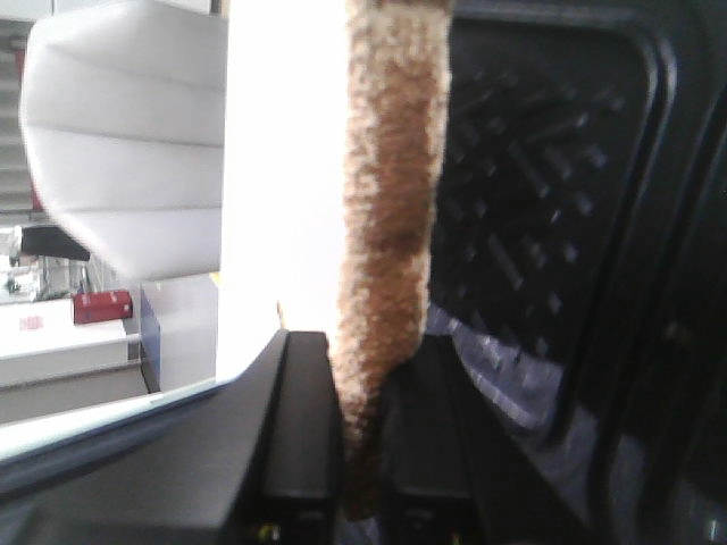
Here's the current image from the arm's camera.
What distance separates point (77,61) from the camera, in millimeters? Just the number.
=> 932
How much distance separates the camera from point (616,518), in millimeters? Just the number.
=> 130
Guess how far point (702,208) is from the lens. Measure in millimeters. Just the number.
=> 110
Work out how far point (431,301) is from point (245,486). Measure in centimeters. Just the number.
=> 12.7
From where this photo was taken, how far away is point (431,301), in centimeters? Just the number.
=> 18.9
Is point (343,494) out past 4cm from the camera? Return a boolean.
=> true
